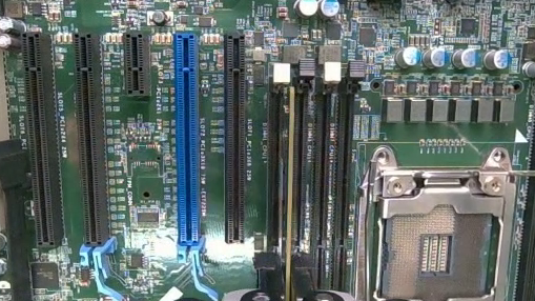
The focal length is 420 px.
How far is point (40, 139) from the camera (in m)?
0.177
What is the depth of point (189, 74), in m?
0.172
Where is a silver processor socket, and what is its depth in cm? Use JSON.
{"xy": [437, 242], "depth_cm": 19.9}
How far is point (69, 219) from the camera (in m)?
0.187
